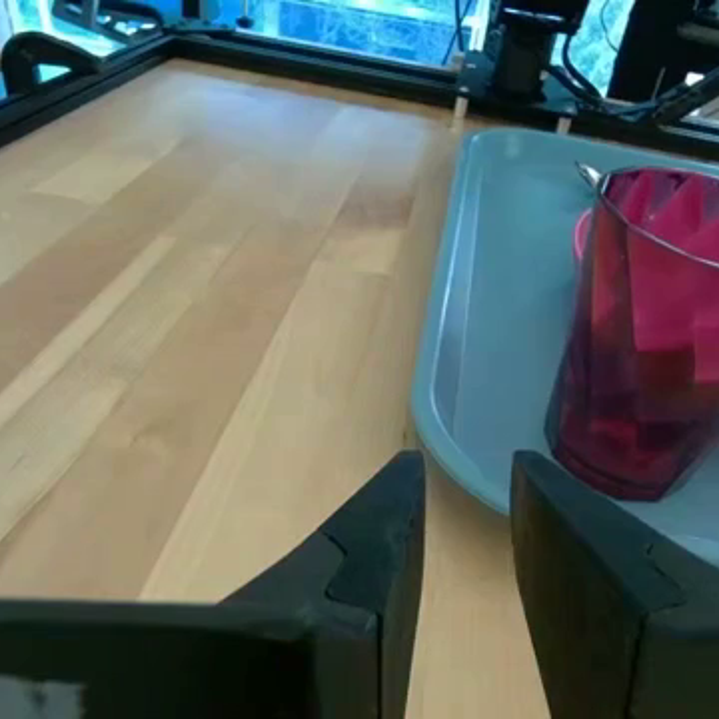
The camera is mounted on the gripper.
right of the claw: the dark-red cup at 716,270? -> Yes.
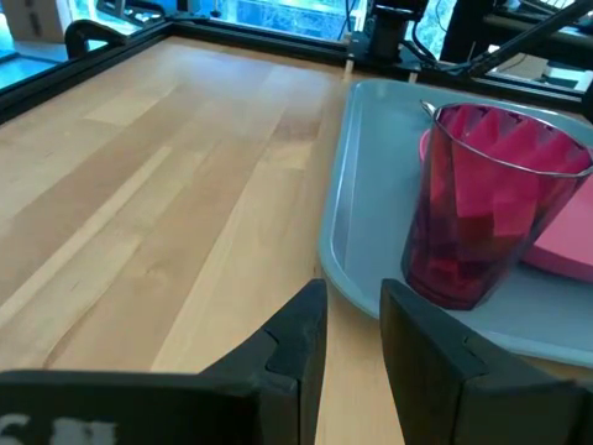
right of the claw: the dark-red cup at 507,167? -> Yes.
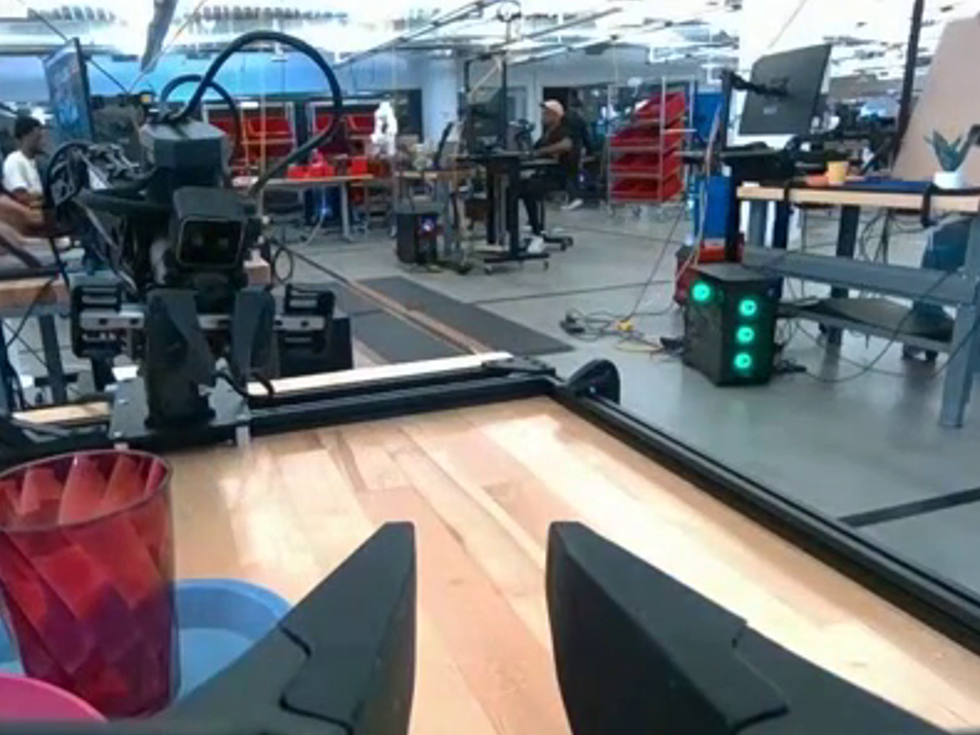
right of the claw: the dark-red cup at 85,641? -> No.
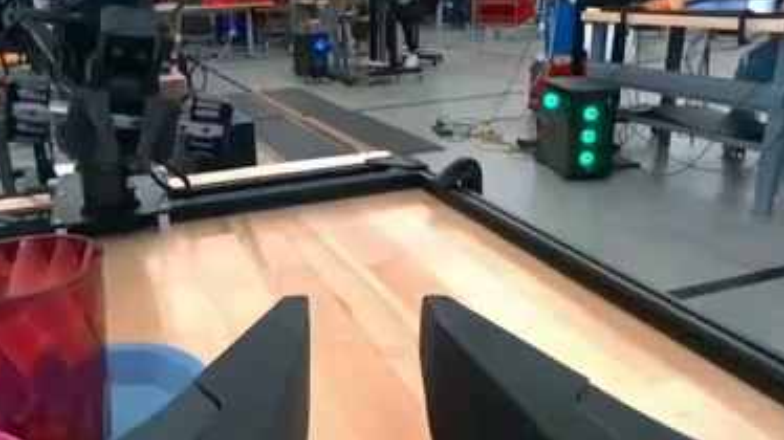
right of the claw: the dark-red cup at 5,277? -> No.
